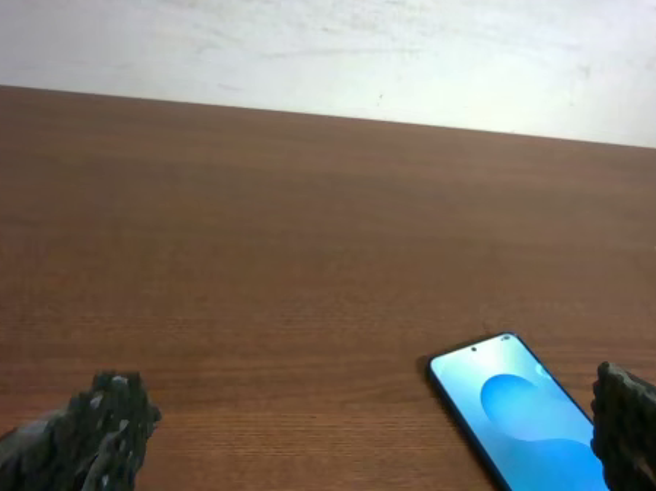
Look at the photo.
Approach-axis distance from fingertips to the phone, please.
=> 128 millimetres
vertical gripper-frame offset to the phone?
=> 154 millimetres down
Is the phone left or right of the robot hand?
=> Right
